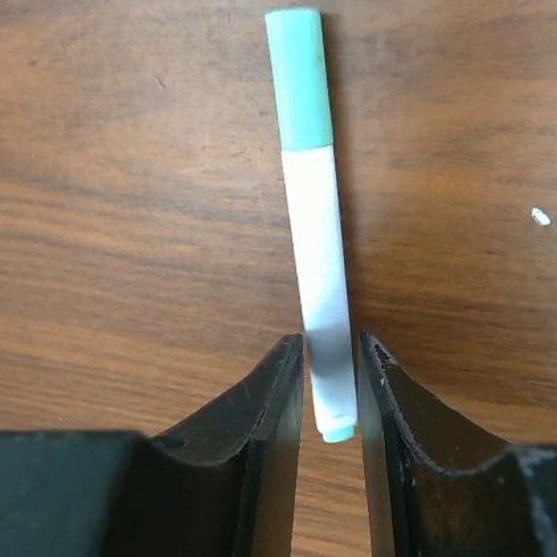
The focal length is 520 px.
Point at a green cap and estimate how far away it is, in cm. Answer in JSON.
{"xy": [294, 28], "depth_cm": 11.5}
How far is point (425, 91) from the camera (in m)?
0.122
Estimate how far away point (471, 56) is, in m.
0.116
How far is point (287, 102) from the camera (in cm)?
12.2
